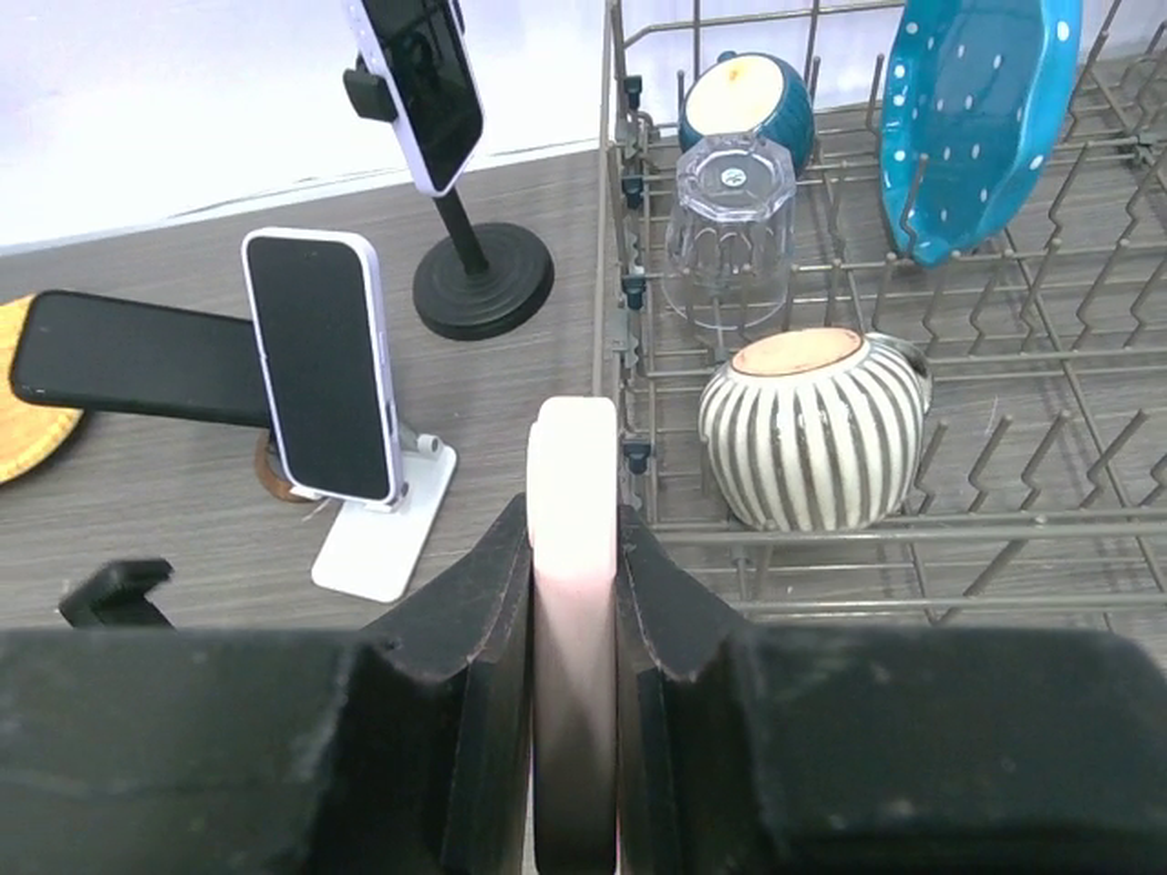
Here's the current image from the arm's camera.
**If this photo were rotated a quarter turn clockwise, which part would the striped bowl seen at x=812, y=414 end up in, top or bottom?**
bottom

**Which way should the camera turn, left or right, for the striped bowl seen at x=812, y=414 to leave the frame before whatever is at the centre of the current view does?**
left

